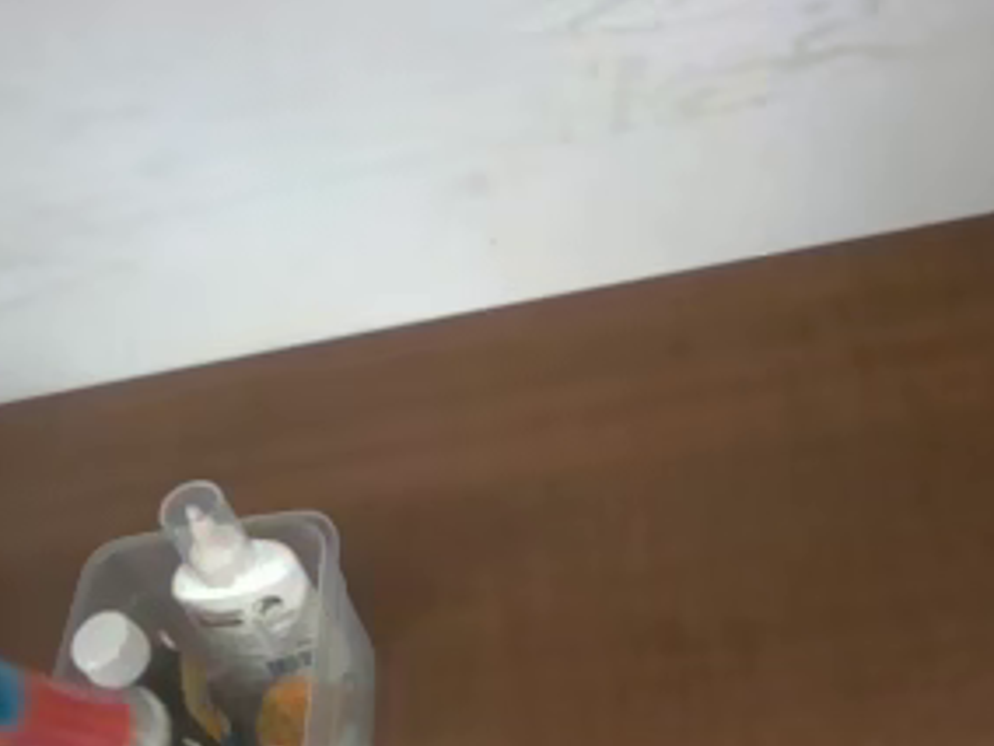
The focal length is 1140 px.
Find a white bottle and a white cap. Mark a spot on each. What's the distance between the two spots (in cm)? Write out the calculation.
White bottle: at (239, 579), depth ≈ 52.6 cm
White cap: at (106, 642), depth ≈ 50.3 cm
Difference in the image plane ≈ 6.1 cm
Depth difference = 52.6 - 50.3 = 2.3 cm
Total distance = √(difference in the image plane² + depth difference²) = √(6.1² + 2.3²) = 6.5 cm
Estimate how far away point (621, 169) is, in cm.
67.2
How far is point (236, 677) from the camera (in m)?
0.57
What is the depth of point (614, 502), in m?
0.62
